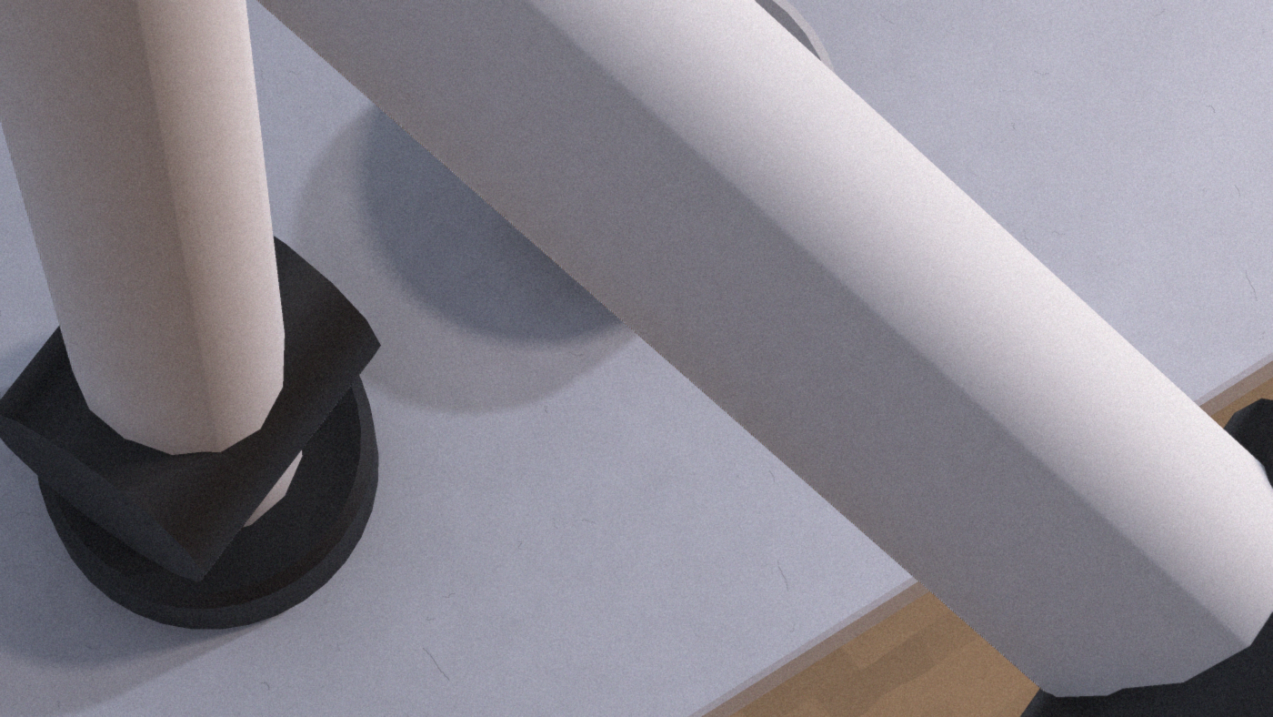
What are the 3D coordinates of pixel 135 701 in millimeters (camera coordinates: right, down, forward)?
(-161, 110, 1438)

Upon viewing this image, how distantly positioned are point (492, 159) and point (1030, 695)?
129.5 cm

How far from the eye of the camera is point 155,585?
4.639 ft

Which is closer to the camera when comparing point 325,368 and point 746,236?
point 746,236

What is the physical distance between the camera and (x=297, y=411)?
1.348m

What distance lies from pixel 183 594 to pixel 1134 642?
23.36 inches

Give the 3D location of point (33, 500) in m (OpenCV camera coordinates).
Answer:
(-0.197, 0.047, 1.459)

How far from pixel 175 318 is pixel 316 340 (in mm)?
156

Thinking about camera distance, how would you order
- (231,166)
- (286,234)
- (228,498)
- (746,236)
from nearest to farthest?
(746,236) < (231,166) < (228,498) < (286,234)

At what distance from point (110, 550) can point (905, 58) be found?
1.040 feet

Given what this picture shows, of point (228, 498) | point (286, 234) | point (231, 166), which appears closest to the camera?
point (231, 166)

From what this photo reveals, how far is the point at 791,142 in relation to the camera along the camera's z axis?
841mm

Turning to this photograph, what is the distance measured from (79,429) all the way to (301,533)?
4.65 inches

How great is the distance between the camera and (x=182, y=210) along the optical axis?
3.631ft

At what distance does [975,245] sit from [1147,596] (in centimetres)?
7.7

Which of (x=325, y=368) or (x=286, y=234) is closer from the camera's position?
(x=325, y=368)

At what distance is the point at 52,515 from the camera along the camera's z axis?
1.424 metres

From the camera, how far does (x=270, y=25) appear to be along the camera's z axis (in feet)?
4.950

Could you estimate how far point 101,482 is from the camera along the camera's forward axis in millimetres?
1328

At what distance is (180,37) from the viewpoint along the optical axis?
39.29 inches

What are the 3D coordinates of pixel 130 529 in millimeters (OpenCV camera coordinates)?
(-155, 52, 1366)

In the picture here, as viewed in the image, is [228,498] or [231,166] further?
[228,498]

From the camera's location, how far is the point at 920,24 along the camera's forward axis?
1509 millimetres
